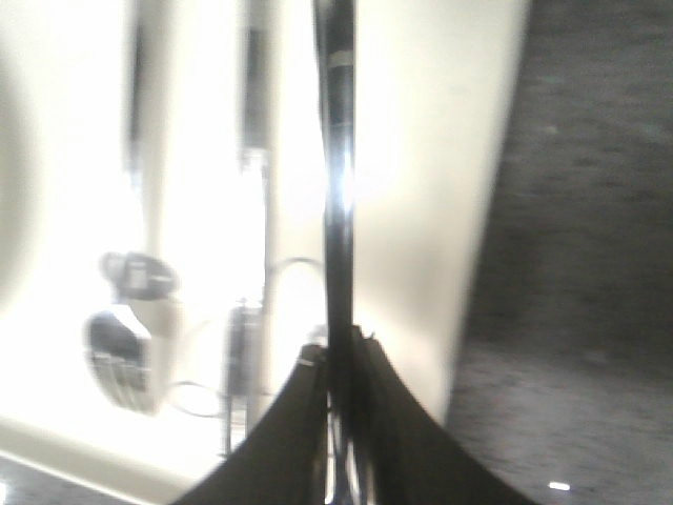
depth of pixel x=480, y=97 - 15 cm
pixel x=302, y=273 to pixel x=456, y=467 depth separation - 11 cm
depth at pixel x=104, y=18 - 17 cm
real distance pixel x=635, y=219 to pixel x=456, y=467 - 12 cm
